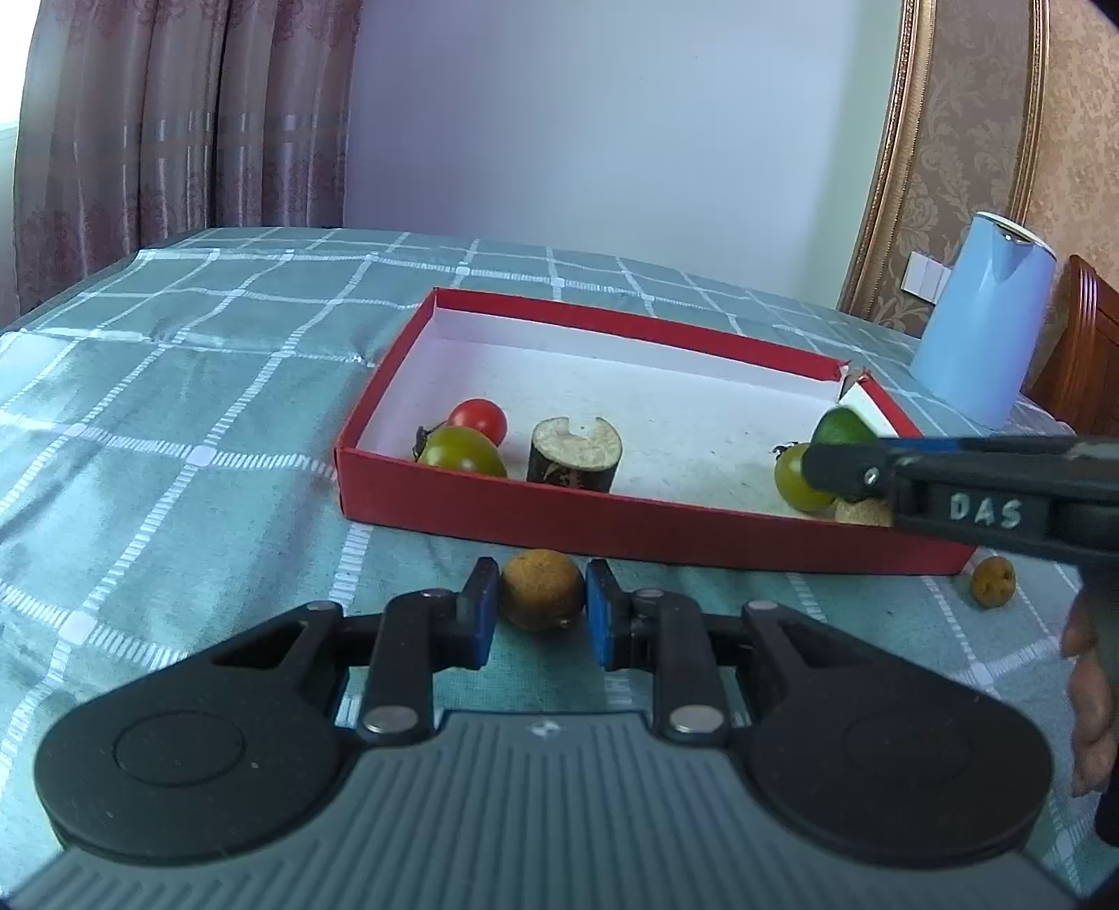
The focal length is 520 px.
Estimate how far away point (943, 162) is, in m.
0.72
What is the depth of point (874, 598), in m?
0.20
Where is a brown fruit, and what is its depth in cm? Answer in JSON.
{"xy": [542, 582], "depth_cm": 14.3}
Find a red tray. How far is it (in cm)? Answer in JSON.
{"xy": [701, 406], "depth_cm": 31.4}
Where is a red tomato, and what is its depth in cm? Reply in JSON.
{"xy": [491, 415], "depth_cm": 22.7}
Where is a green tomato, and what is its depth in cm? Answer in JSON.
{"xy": [452, 446], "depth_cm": 18.7}
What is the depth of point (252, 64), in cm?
66.1
